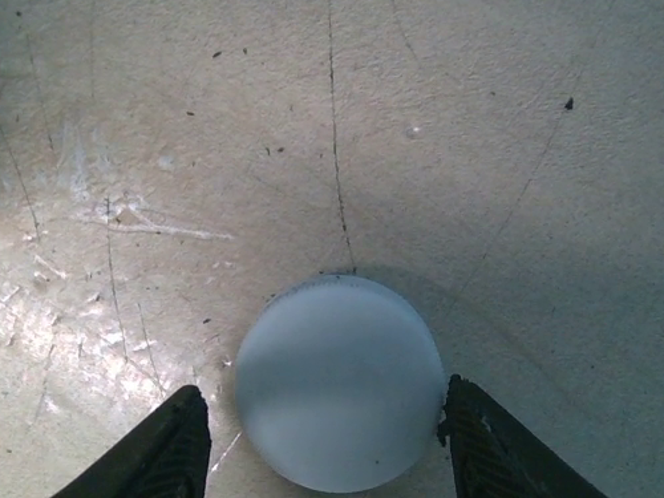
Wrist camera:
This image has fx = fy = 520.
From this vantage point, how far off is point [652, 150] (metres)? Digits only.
0.10

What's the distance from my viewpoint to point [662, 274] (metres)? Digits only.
0.10

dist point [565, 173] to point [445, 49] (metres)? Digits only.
0.03

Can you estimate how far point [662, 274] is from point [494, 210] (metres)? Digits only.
0.03

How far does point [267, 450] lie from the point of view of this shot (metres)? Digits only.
0.10

